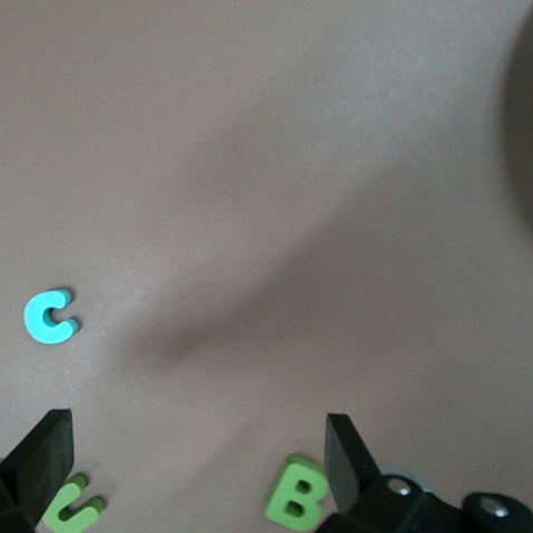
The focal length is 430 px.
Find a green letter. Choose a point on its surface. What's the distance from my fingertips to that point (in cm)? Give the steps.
Where the fingertips would meet: pixel (199, 434), depth ≈ 16.4 cm
Green letter: pixel (301, 488), depth ≈ 20.8 cm
Forward = object depth - fingertip depth = 20.8 - 16.4 = 4.4 cm
Right of the fingertips ≈ 4.7 cm
Down from the fingertips ≈ 4.3 cm
Total distance = √(forward² + right² + down²) = √(4.4² + 4.7² + 4.3²) = 7.7 cm
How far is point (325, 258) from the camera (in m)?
0.207
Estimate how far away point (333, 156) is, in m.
0.204
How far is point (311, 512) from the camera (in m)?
0.205
